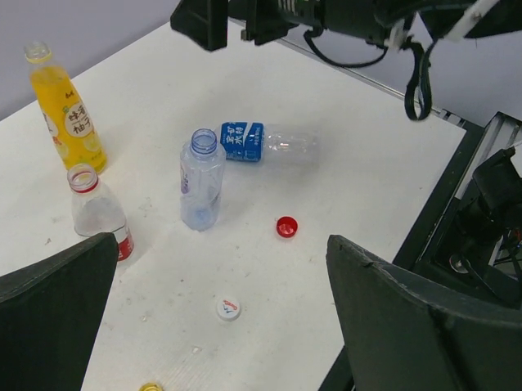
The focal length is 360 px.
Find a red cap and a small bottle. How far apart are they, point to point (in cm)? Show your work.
Red cap: at (286, 225), depth ≈ 54.9 cm
Small bottle: at (96, 208), depth ≈ 40.9 cm
Offset in the image plane ≈ 24.3 cm
Depth offset = 54.9 - 40.9 = 14.0 cm
Straight-line distance = sqrt(offset in the image plane^2 + depth offset^2) = sqrt(24.3^2 + 14.0^2) = 28.0 cm
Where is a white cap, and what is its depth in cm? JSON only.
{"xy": [228, 308], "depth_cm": 47.4}
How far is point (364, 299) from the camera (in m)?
0.11
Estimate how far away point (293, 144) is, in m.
0.65
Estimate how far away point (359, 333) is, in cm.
11.0
